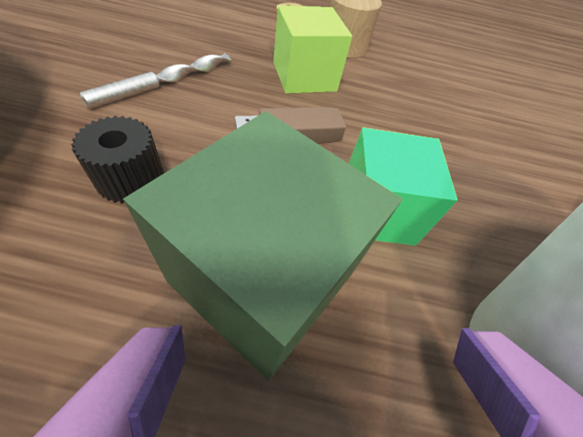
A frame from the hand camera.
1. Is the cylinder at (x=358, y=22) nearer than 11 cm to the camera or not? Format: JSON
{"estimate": false}
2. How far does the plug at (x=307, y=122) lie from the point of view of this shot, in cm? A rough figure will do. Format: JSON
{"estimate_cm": 15}
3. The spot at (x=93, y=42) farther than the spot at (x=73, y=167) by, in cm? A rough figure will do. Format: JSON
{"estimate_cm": 5}
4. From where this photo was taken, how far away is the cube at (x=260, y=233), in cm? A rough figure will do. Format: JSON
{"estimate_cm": 7}
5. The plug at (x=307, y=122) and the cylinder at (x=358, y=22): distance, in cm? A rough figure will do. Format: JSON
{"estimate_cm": 9}
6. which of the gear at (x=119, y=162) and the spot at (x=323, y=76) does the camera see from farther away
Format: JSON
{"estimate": "spot at (x=323, y=76)"}
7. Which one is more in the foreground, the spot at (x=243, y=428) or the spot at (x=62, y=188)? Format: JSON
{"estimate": "spot at (x=243, y=428)"}
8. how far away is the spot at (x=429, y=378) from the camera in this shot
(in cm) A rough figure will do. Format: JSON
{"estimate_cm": 10}
